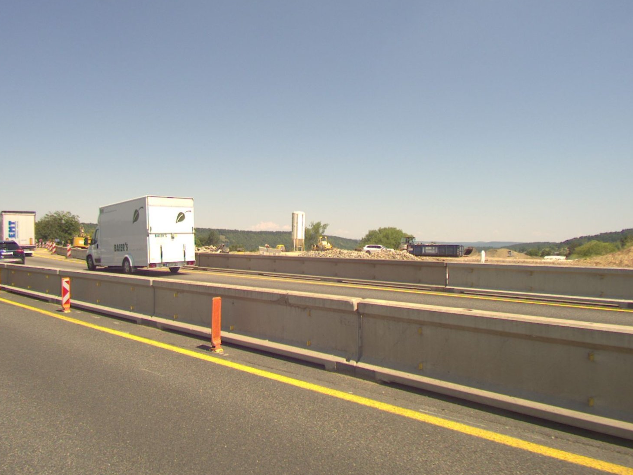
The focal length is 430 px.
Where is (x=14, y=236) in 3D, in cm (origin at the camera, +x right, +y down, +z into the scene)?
(-2601, -5, 3460)

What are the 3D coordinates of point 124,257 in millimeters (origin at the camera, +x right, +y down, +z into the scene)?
(-7939, 795, 17105)

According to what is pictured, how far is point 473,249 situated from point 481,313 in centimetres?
5240

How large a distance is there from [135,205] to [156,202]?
5.26ft

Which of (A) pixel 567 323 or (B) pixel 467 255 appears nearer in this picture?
(A) pixel 567 323

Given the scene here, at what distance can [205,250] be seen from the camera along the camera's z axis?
55.4 feet

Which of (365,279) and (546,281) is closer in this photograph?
(546,281)

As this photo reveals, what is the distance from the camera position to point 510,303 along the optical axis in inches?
394

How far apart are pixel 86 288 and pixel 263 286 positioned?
5.69 meters

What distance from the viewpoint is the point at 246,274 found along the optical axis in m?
17.8

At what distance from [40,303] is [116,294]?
349cm

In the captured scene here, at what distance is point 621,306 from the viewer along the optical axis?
972cm

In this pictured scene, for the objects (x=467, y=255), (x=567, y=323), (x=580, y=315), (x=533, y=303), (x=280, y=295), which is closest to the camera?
(x=567, y=323)

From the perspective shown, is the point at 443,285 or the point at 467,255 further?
the point at 467,255

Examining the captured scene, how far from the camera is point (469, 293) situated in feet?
38.3

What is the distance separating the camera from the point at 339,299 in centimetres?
1047

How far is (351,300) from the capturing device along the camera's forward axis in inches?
410

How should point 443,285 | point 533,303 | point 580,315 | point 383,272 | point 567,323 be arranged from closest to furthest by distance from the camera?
point 567,323 → point 580,315 → point 533,303 → point 443,285 → point 383,272

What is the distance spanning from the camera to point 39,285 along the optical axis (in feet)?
33.1

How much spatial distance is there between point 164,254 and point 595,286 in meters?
12.8

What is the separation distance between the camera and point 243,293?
11.7 m

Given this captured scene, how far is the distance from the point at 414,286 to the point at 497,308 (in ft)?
11.1

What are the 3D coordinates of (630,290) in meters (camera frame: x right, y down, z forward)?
(6.35, 1.05, 9.53)
